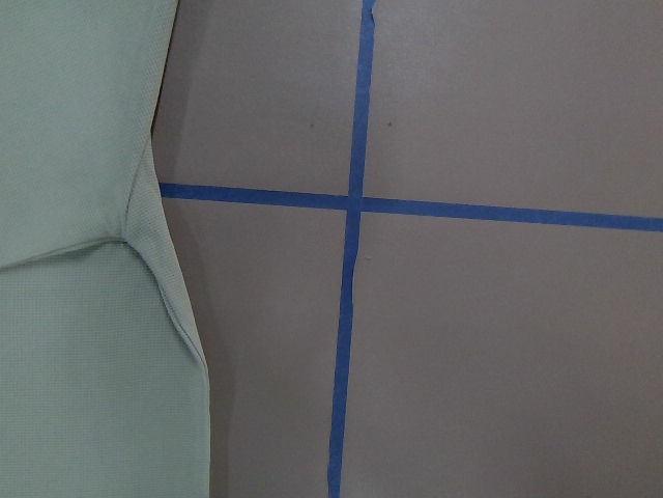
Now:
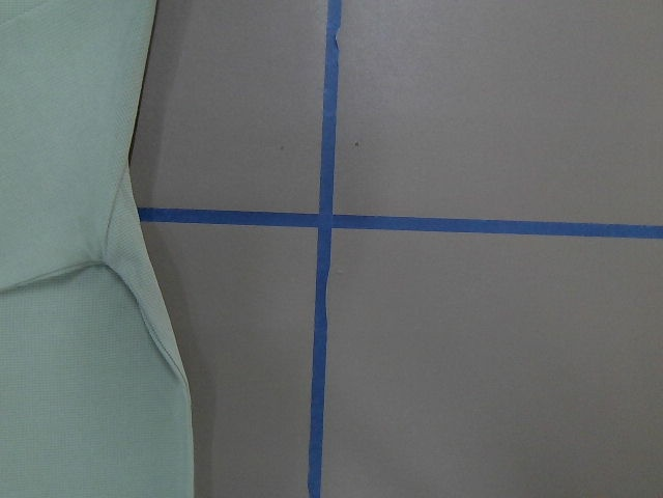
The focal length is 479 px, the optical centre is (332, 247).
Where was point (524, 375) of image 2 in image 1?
[553, 369]
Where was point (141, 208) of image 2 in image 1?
[163, 183]
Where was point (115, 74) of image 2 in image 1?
[139, 40]
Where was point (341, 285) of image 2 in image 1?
[368, 271]
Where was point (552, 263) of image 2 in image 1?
[587, 255]
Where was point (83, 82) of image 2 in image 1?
[105, 48]
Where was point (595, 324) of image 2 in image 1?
[627, 319]
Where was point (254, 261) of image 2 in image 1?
[279, 243]
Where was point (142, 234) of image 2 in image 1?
[163, 211]
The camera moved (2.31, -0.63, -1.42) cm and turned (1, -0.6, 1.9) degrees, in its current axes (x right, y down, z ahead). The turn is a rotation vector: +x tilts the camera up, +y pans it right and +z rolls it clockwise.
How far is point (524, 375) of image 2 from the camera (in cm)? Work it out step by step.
In image 1: (553, 369)
Lens distortion: small
Corrected for the turn = (553, 369) rotated by (-1, 0.6, -1.9) degrees = (564, 371)
Parallax in x = 564 - 524 = 40 px
Pixels from centre = 564 - 332 = 232 px
Depth = (focal length × move right - pixels from centre × move ahead) / parallax = (479 × 2.31 - 232 × (-1.42)) / 40 = (1106.49 - (-329.44)) / 40 = 1435.93 / 40 = 35.9 cm
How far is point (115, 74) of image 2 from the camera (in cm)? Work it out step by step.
In image 1: (139, 40)
Lens distortion: small
Corrected for the turn = (139, 40) rotated by (-1, 0.6, -1.9) degrees = (140, 57)
Parallax in x = 140 - 115 = 25 px
Pixels from centre = 140 - 332 = -192 px
Depth = (focal length × move right - pixels from centre × move ahead) / parallax = (479 × 2.31 - (-192) × (-1.42)) / 25 = (1106.49 - 272.64) / 25 = 833.85 / 25 = 33.4 cm
